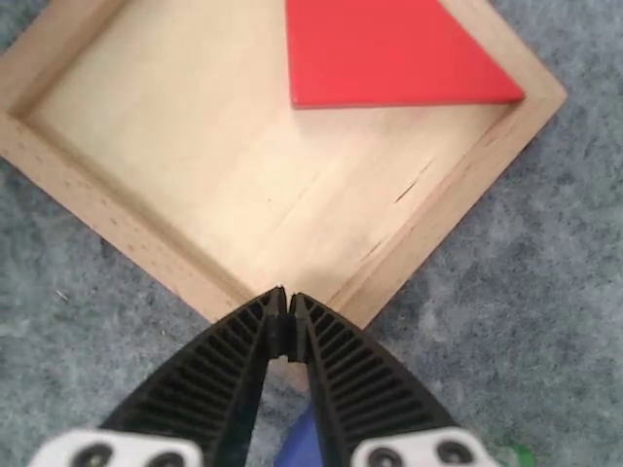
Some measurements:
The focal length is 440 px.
| the tray seen at x=107, y=219–the surface at x=359, y=107 distance | 0.079 m |
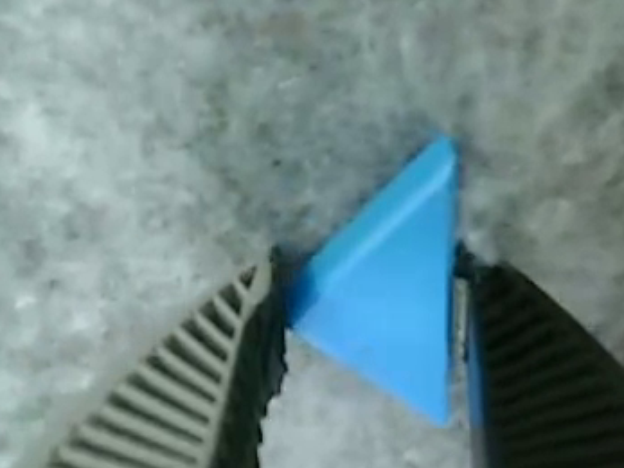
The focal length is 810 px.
| the blue triangle seen at x=387, y=287–the surface at x=292, y=15 distance | 0.038 m |
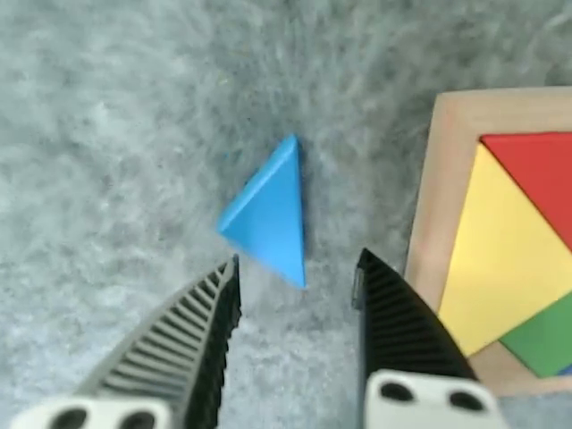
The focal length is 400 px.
| the blue triangle seen at x=269, y=215–the tray seen at x=438, y=179 distance | 0.049 m |
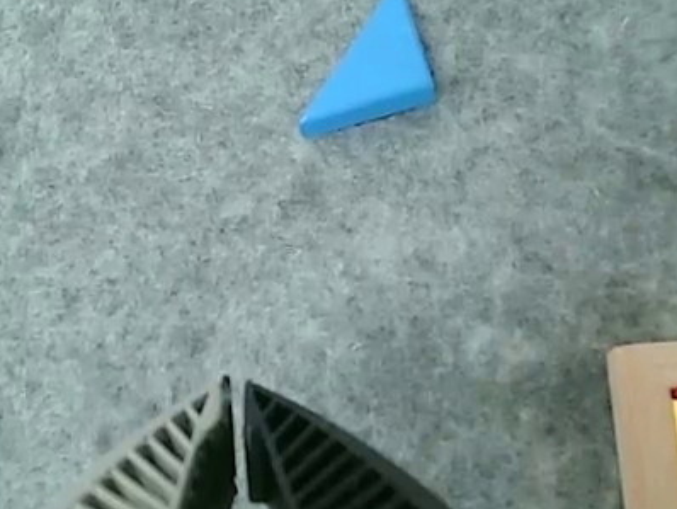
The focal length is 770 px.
| the surface at x=410, y=46–the blue triangle seen at x=373, y=67 distance | 0.010 m |
